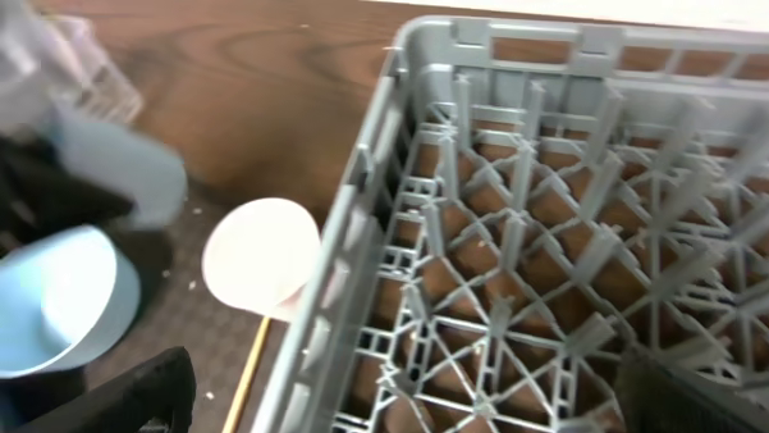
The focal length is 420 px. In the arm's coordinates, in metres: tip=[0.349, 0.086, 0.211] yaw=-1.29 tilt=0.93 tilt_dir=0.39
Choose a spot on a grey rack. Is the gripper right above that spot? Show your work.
Grey rack: at (692, 153)
Spot straight below the gripper: (448, 428)
Gap right in the picture ≈ 0.208 m
Gap up in the picture ≈ 0.206 m
Picture right, in the arm's axes = (cos(yaw), sin(yaw)) = (cos(-1.29), sin(-1.29)) = (0.277, -0.961)
Picture up, in the arm's axes = (-sin(yaw), cos(yaw)) = (0.961, 0.277)
Move = gap right × picture right + gap up × picture up = 0.208 × (0.277, -0.961) + 0.206 × (0.961, 0.277) = (0.256, -0.143) m
Target = tip + move = (0.349, 0.086) + (0.256, -0.143) = (0.605, -0.057) m
Distance to move = √(0.256² + (-0.143)²) = 0.293 m
Lined up (within 0.02 m)? 0.293 ≥ 0.02, so no
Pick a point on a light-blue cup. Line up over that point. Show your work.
Light-blue cup: at (69, 279)
Spot straight below the gripper: (448, 428)
Gap right in the picture ≈ -0.334 m
Gap up in the picture ≈ 0.117 m
Picture right, in the arm's axes = (cos(yaw), sin(yaw)) = (cos(-1.29), sin(-1.29)) = (0.277, -0.961)
Picture up, in the arm's axes = (-sin(yaw), cos(yaw)) = (0.961, 0.277)
Move = gap right × picture right + gap up × picture up = -0.334 × (0.277, -0.961) + 0.117 × (0.961, 0.277) = (0.020, 0.353) m
Target = tip + move = (0.349, 0.086) + (0.020, 0.353) = (0.369, 0.439) m
Distance to move = √(0.020² + 0.353²) = 0.354 m
Lined up before moving (within 0.02 m)? 0.354 ≥ 0.02, so no
